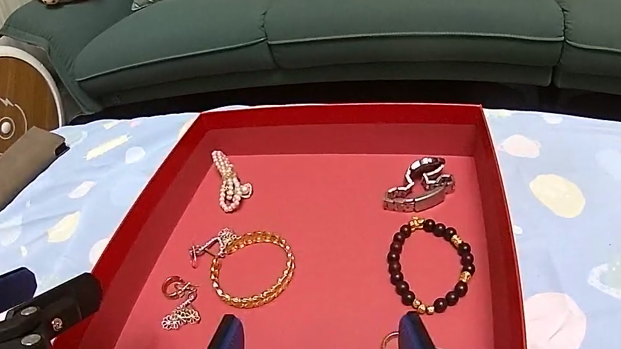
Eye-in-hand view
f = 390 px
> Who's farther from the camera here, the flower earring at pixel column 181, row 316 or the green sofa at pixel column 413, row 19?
The green sofa.
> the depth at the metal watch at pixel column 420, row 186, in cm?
About 28.7 centimeters.
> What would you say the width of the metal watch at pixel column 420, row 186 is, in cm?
About 3.3 centimeters.
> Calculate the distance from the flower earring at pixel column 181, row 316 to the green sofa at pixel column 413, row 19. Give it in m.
About 0.771 meters.
